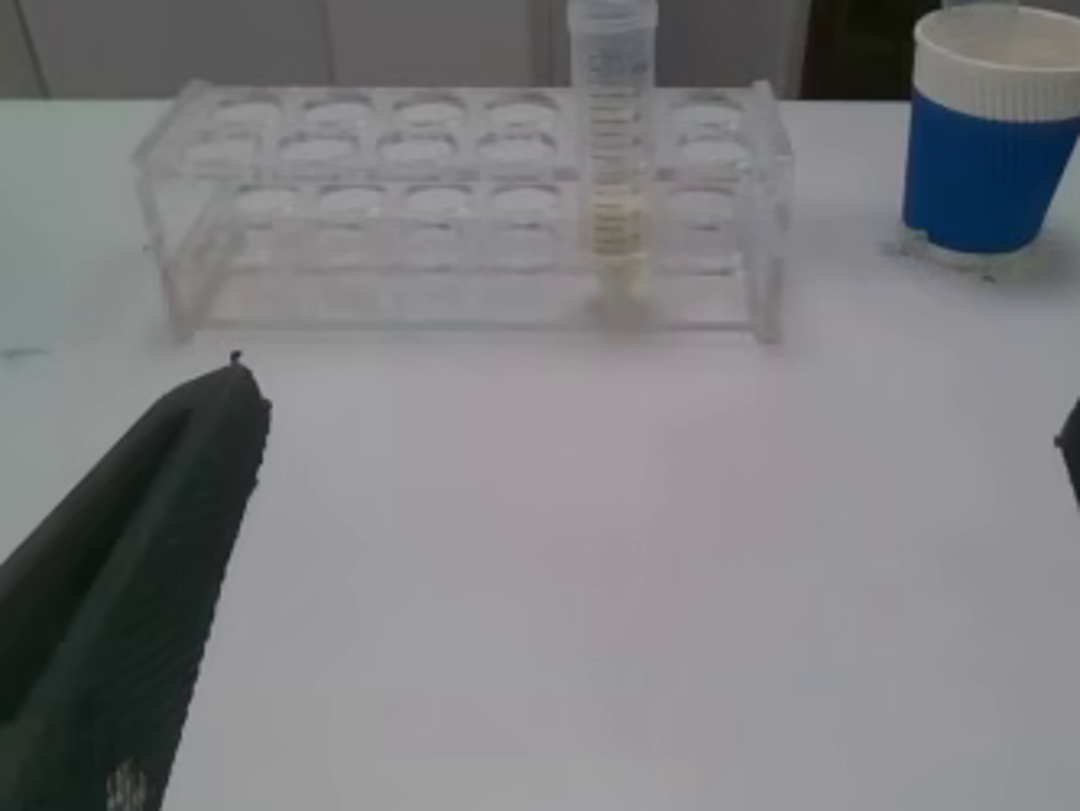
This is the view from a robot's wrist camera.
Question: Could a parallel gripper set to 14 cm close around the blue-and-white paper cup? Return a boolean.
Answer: true

